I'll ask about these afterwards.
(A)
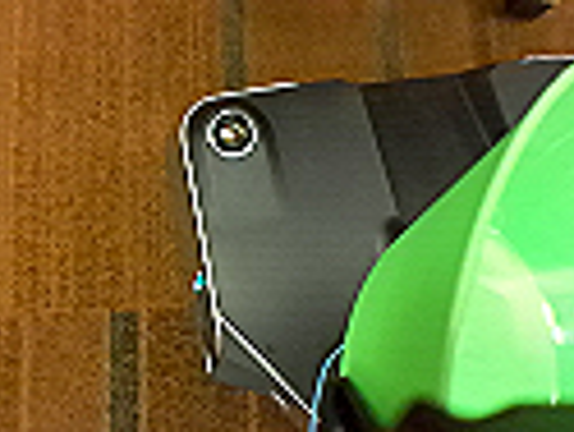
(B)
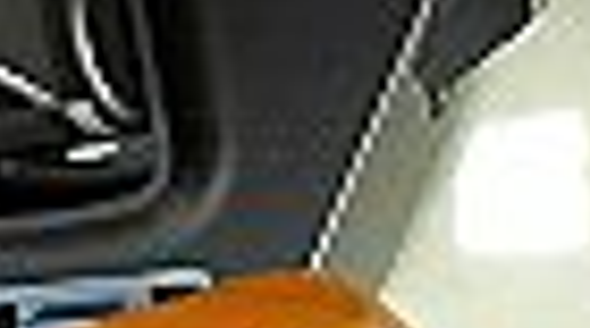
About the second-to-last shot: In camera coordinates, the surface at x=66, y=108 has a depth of 70.1 cm.
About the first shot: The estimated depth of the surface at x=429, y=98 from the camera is 55.7 cm.
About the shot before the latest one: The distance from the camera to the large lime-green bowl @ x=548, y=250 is 16.5 cm.
